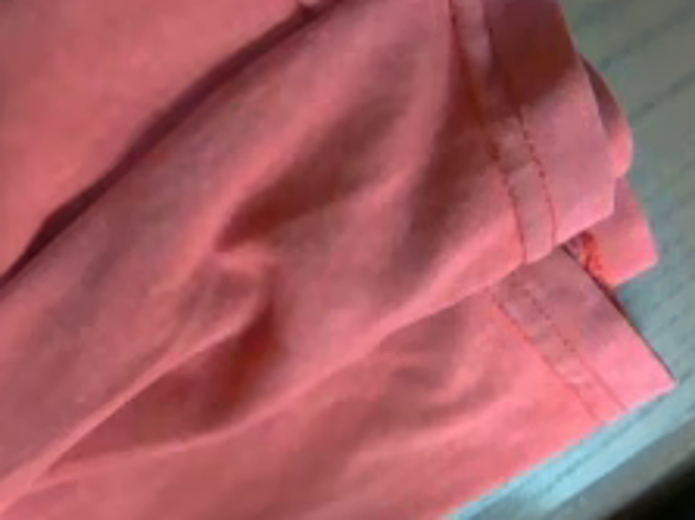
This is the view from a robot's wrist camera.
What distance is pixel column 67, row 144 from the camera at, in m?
0.17 m.
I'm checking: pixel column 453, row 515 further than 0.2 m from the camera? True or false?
True.
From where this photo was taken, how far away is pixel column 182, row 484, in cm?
24 cm.
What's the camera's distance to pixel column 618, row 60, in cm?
22 cm.
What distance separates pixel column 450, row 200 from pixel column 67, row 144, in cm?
7 cm.
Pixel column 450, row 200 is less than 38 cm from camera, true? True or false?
True.
